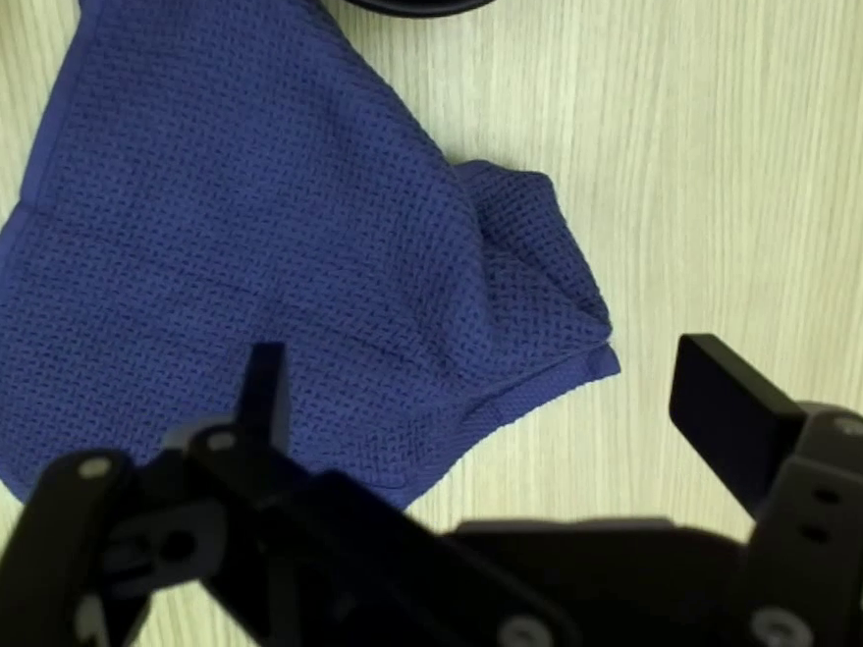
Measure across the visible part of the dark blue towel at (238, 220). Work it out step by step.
True size ≈ 21.7 cm
Edge pixels: (11, 215), (566, 228)
Apparent size = √((566 - 11)² + (228 - 215)²) = 555 px
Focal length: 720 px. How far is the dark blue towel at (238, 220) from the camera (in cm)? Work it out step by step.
Depth = focal length · true size / apparent size = 720 · 21.7 / 555 = 28.2 cm
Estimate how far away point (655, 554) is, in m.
0.088
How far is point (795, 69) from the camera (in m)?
0.335
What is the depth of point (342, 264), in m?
0.275
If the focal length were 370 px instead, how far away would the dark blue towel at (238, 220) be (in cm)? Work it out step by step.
Depth = focal length · true size / apparent size = 370 · 21.7 / 555 = 14.5 cm
